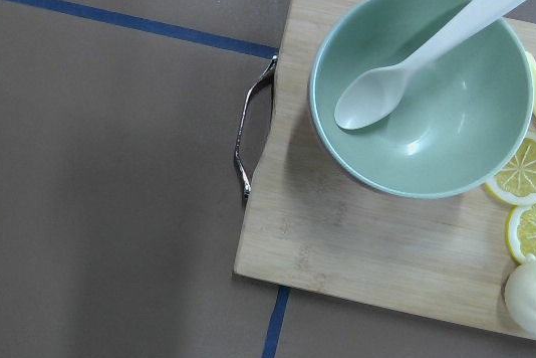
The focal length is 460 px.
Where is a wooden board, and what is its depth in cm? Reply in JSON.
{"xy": [322, 233], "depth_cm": 35.9}
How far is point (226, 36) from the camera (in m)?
0.378
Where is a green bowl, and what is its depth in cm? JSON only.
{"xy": [459, 125], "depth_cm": 32.5}
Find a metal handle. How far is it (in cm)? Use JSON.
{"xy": [264, 79], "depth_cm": 37.5}
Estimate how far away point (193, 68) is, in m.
0.377
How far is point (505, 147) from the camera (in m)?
0.290
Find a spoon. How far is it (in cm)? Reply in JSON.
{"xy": [373, 95], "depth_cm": 32.7}
